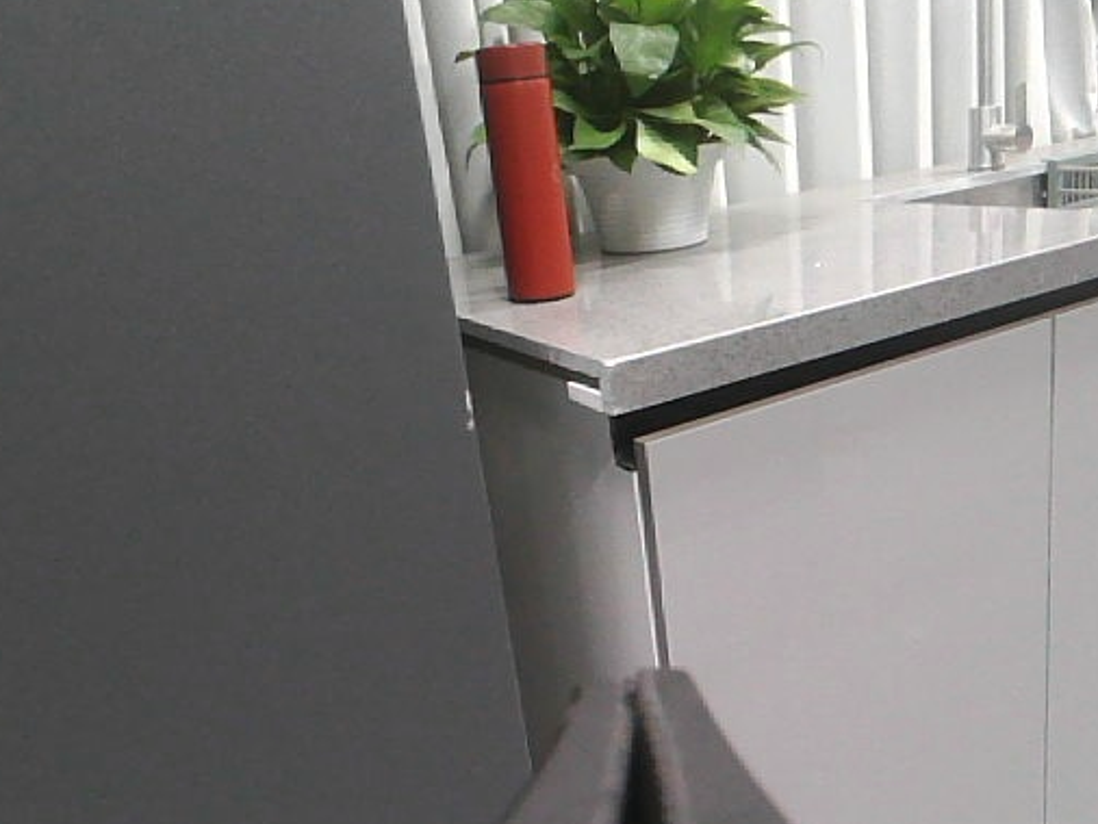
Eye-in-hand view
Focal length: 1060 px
Now determine: the door seen at <170, 497> or the red bottle seen at <528, 174>, which is farther from the camera? The red bottle.
Find the true width of the red bottle seen at <528, 174>. (in cm) 6.3 cm.
What would a ruler say the red bottle seen at <528, 174> is, lengthwise in cm? 23.2 cm.
At what distance from the camera does the potted plant seen at <639, 85> appear in cm? 109.3 cm.
